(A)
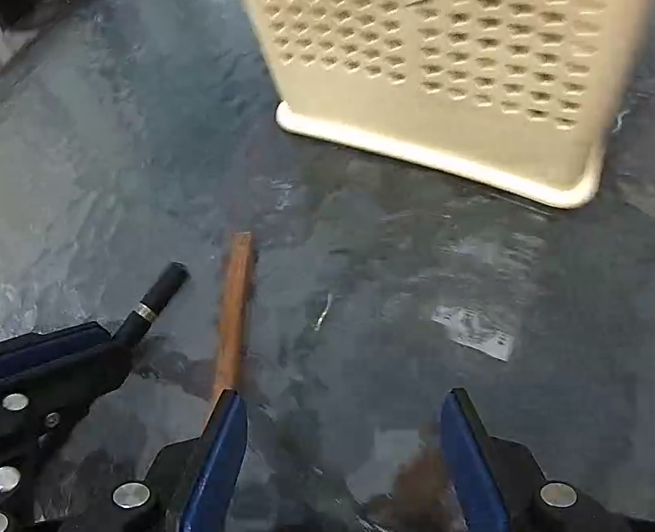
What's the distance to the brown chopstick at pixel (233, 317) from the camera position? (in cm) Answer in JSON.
{"answer_cm": 16.2}
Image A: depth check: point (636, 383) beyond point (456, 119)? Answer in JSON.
{"answer": false}
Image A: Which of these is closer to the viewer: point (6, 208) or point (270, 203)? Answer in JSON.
{"answer": "point (270, 203)"}
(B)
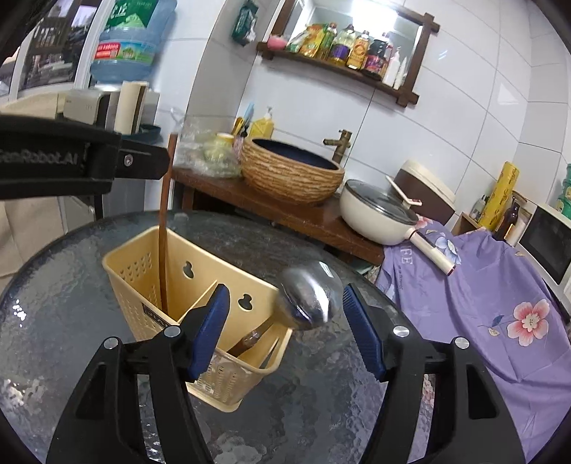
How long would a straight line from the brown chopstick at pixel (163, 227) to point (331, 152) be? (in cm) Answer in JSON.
{"answer_cm": 95.6}
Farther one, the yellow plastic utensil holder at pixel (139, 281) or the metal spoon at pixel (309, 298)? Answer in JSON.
{"answer": "yellow plastic utensil holder"}
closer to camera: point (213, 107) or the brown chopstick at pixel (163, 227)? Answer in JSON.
{"answer": "brown chopstick at pixel (163, 227)"}
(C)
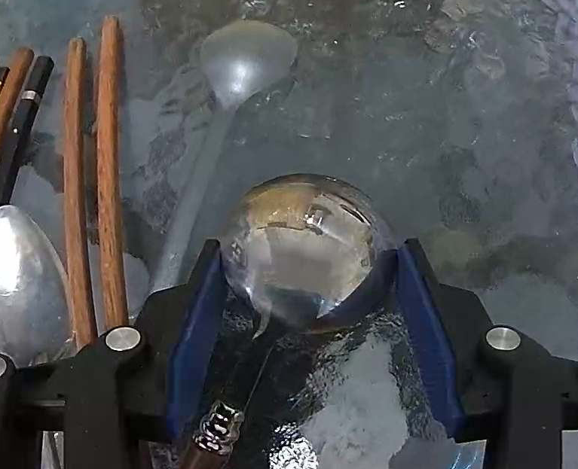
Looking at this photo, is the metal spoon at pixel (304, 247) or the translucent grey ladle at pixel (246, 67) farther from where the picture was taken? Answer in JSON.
{"answer": "translucent grey ladle"}
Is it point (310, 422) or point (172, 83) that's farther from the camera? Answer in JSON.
{"answer": "point (172, 83)"}
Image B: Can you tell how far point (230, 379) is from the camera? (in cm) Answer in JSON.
{"answer_cm": 12.6}
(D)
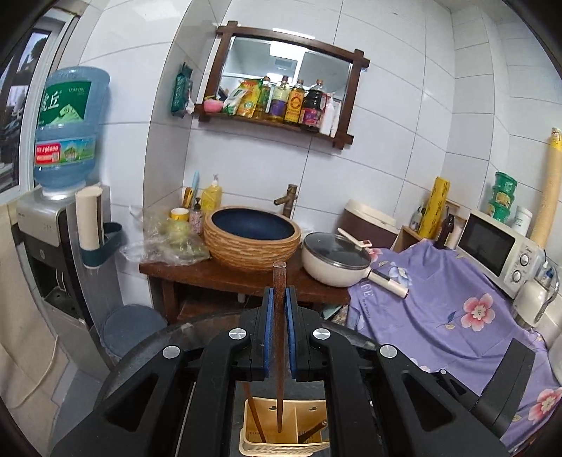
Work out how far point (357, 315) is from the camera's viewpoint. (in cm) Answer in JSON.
{"answer_cm": 76.2}
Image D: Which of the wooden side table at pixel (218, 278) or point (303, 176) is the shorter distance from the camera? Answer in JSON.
{"answer": "wooden side table at pixel (218, 278)"}
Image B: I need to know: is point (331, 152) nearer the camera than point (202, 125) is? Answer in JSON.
{"answer": false}
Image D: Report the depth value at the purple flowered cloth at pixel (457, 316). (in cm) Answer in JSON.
{"answer_cm": 62.3}
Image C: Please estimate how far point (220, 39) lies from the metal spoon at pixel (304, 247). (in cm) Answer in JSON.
{"answer_cm": 10.9}
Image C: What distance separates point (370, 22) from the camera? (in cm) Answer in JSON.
{"answer_cm": 17.8}
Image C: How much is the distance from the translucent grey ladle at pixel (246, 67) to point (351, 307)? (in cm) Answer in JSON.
{"answer_cm": 10.5}
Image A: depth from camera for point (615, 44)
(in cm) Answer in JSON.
{"answer_cm": 10.3}
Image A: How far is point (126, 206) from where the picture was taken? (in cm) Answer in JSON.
{"answer_cm": 20.7}
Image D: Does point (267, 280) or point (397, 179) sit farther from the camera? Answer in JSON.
{"answer": "point (397, 179)"}
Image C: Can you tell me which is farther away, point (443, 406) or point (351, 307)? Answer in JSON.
{"answer": "point (351, 307)"}
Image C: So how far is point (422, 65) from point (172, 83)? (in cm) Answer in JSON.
{"answer_cm": 10.0}
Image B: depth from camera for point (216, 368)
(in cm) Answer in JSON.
{"answer_cm": 12.4}
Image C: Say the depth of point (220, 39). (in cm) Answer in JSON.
{"answer_cm": 17.6}
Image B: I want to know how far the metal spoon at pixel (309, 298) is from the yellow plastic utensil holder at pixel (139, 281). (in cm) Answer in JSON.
{"answer_cm": 15.4}
